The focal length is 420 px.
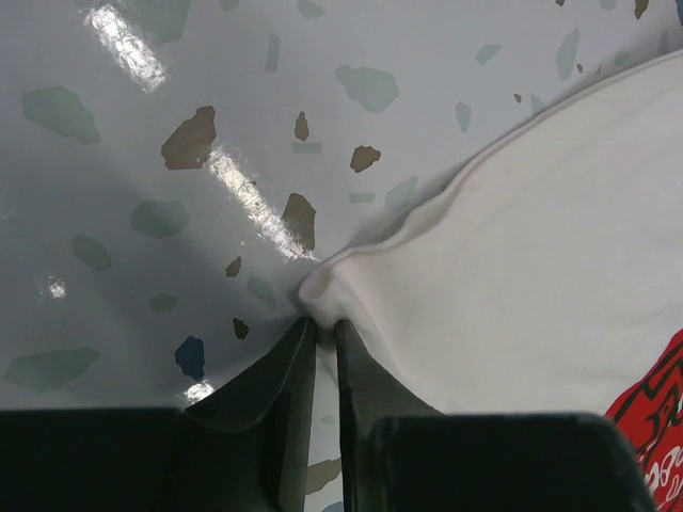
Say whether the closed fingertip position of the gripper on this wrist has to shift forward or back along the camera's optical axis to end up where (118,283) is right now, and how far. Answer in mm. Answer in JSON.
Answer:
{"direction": "back", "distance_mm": 30}

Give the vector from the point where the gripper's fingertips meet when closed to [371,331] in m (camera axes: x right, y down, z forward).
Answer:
(0.017, 0.004, 0.015)

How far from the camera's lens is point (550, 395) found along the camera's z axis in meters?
0.24

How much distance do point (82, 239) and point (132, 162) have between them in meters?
0.03

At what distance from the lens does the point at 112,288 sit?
118 mm

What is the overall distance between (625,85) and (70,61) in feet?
0.78

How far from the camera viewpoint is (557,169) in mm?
198

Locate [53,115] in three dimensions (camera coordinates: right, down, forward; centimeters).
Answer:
(-7.3, -3.6, 10.2)

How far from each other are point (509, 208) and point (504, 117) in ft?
0.13

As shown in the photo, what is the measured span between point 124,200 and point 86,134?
18 mm

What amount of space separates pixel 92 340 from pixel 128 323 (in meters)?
0.01

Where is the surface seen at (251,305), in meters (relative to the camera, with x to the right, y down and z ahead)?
(-0.033, 0.015, 0.140)

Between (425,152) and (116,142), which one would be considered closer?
(116,142)

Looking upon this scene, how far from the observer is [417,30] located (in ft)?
0.47

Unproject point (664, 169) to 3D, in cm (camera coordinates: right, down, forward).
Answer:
(18.9, -5.4, 24.6)

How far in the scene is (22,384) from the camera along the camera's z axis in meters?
0.11

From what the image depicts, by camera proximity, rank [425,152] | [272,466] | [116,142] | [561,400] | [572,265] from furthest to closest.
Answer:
[561,400] → [572,265] → [425,152] → [116,142] → [272,466]

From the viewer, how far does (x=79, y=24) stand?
100 millimetres

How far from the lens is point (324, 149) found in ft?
0.46

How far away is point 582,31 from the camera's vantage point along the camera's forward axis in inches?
7.25

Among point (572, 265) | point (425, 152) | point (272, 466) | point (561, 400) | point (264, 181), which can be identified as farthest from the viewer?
point (561, 400)

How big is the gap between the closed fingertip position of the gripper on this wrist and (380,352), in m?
0.03

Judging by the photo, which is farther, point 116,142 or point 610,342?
point 610,342

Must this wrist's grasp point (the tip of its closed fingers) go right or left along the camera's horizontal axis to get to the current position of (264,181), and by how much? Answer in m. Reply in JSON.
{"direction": "left", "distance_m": 0.018}

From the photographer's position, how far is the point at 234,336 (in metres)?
0.14

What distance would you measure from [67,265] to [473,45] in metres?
0.16

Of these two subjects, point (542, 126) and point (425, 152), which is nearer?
point (425, 152)
